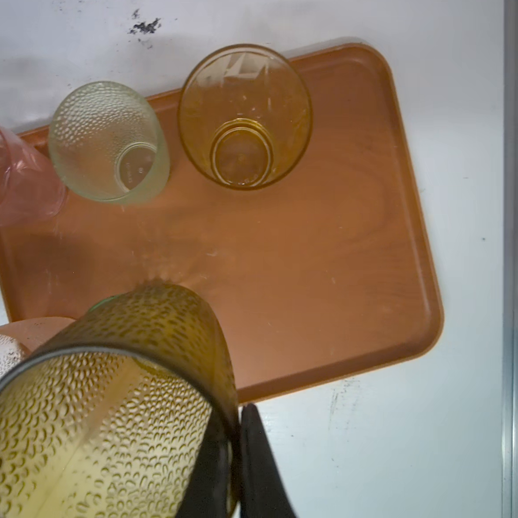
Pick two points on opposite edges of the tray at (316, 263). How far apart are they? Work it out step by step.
Actual span ≈ 38.5 cm
Edges: (4, 302), (417, 191)
Span in pixels = √((417 - 4)² + (302 - 191)²) = 428 px
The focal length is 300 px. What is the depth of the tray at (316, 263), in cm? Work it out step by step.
Depth = focal length · actual span / span in pixels = 300 · 38.5 / 428 = 27.0 cm
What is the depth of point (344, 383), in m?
0.282
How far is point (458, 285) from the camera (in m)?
0.280
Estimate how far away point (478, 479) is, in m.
0.285
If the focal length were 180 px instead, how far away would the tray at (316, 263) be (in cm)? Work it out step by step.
Depth = focal length · actual span / span in pixels = 180 · 38.5 / 428 = 16.2 cm
